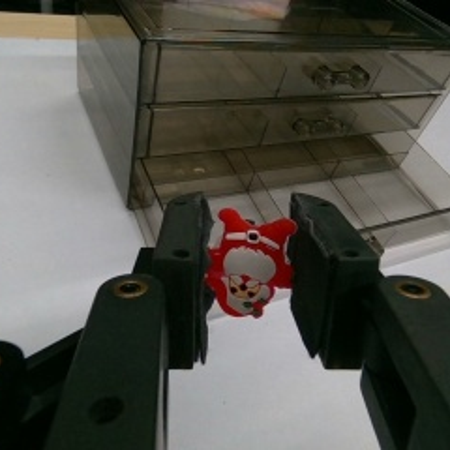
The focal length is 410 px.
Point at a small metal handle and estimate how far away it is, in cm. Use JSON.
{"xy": [353, 77], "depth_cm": 23.5}
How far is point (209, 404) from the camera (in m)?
0.177
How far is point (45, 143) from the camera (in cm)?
26.5
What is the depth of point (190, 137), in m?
0.219
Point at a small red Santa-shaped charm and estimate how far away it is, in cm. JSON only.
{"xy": [250, 267], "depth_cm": 9.9}
